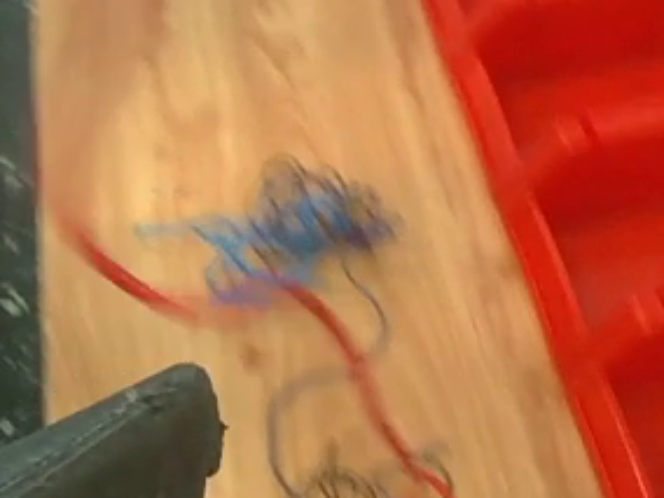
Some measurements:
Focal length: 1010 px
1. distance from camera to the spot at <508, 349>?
~584 millimeters
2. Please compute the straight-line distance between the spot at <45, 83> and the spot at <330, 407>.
~323 millimeters
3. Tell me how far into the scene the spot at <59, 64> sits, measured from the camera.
~752 millimeters
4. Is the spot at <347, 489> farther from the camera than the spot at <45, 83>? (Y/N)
N
